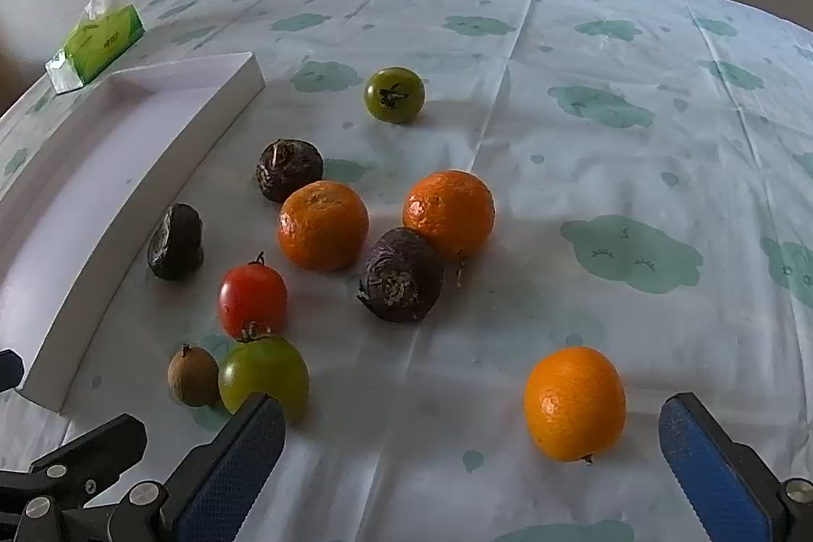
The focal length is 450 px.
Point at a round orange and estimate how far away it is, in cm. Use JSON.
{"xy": [323, 222], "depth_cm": 18.3}
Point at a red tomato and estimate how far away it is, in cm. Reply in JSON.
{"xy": [251, 300], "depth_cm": 16.6}
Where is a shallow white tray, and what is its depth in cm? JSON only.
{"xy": [155, 130], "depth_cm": 28.2}
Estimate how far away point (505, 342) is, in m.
0.181
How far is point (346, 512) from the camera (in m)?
0.141
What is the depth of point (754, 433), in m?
0.151
